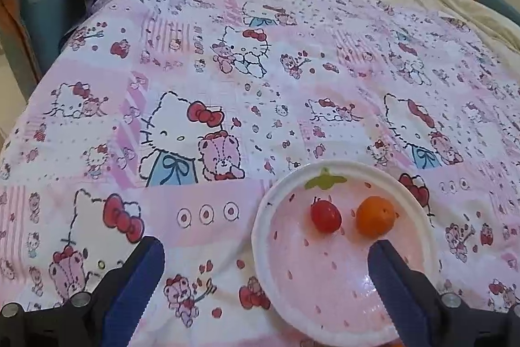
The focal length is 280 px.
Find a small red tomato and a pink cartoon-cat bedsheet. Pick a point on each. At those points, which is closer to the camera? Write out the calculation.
Small red tomato: pixel (326, 216), depth ~ 27.0 cm
Pink cartoon-cat bedsheet: pixel (190, 64), depth ~ 36.8 cm
Comparison: 27.0 < 36.8
Closer: small red tomato
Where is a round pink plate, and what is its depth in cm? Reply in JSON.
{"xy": [348, 322], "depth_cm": 22.1}
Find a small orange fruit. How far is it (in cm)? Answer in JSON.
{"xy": [376, 215], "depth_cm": 26.4}
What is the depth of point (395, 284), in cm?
8.3
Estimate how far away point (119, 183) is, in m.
0.24
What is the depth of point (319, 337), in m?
0.20
